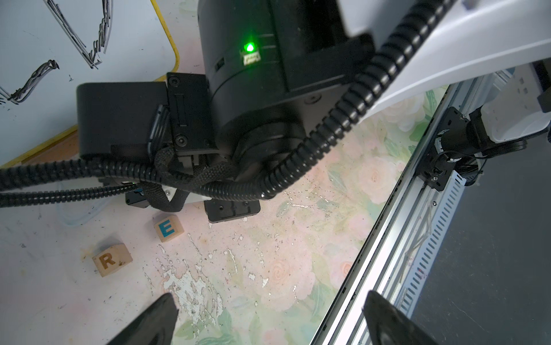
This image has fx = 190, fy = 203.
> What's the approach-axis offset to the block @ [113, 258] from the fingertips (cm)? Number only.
13.7
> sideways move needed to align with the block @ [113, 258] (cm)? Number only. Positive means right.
-21.9
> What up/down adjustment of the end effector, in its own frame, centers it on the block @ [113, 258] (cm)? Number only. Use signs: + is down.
12.1
